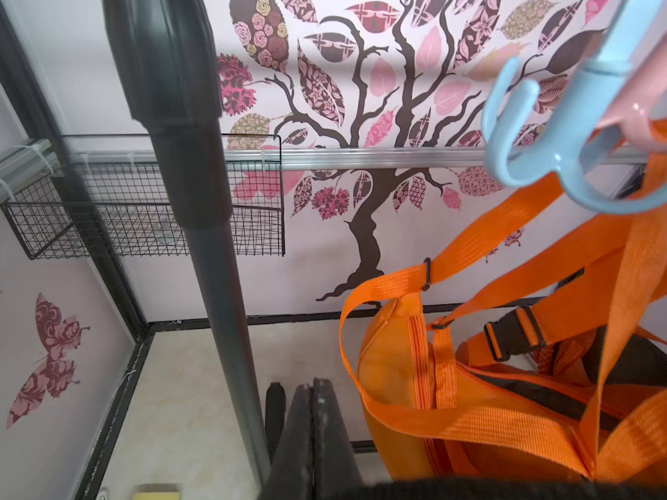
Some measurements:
[request] Give the depth of point (412, 168) relative to the camera. Report lengths in centimeters. A rough figure will do.
[reply] Around 62 centimeters
[request] Compare the depth of point (338, 204) and point (403, 325); which is closer to the camera?
[reply] Point (403, 325)
[request] Give an estimate of the distance between point (311, 142) and point (412, 168). Report lengths in centimeters. A rough figure will do.
[reply] Around 23 centimeters
[request] Say the depth of point (410, 160). Report lengths in centimeters. A rough figure will do.
[reply] Around 57 centimeters
[request] Would you say point (201, 485) sits under 100 centimeters away from the camera?
[reply] Yes
[request] How far does point (24, 263) lie from the point of view of this shot, in centimeters? A rough figure will do.
[reply] Around 38 centimeters
[request] Point (311, 142) — depth, in centimeters? A rough figure will do.
[reply] Around 53 centimeters
